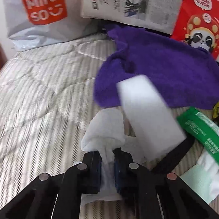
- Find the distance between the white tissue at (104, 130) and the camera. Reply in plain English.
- In camera coordinates, the white tissue at (104, 130) has a depth of 10.1 cm.
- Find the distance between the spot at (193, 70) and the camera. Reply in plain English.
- In camera coordinates, the spot at (193, 70) has a depth of 25.6 cm.
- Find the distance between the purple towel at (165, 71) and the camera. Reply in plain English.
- In camera coordinates, the purple towel at (165, 71) has a depth of 22.8 cm.
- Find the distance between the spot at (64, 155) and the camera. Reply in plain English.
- In camera coordinates, the spot at (64, 155) has a depth of 12.6 cm.
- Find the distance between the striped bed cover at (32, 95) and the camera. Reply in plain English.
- In camera coordinates, the striped bed cover at (32, 95) has a depth of 16.7 cm.
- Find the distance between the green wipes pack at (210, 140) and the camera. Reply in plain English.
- In camera coordinates, the green wipes pack at (210, 140) has a depth of 13.1 cm.
